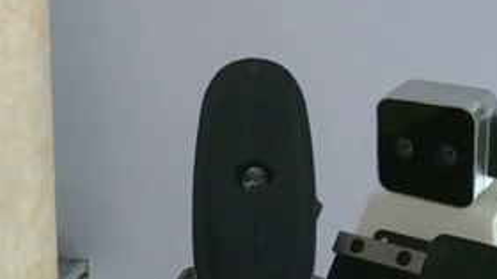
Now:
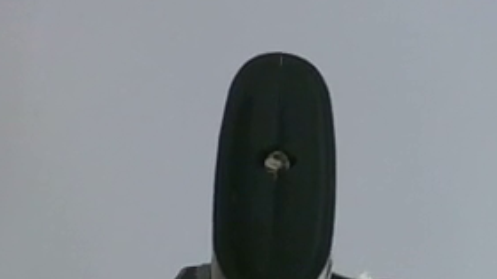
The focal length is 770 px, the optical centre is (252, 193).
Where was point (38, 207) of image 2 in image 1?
[254, 43]
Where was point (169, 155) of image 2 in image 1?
out of view
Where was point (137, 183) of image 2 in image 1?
[350, 3]
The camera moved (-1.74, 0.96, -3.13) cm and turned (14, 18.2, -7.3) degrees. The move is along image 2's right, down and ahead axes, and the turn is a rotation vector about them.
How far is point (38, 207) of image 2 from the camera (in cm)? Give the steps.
Match in image 1: (254, 43)
Lens distortion: small
Without the rotation = (254, 43) rotated by (-14, -18.2, 7.3) degrees = (11, 217)
Shift in x = 11 - 38 = -27 px
Pixels from centre = 11 - 252 = -241 px
Depth = (focal length × move right - pixels from centre × move ahead) / shift = (770 × (-1.74) - (-241) × (-3.13)) / (-27) = (-1339.8 - 754.33) / (-27) = -2094.13 / (-27) = 77.6 cm
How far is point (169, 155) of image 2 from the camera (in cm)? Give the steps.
Match in image 1: out of view, so can't triangulate
Depth by eye ≈ 81.0 cm
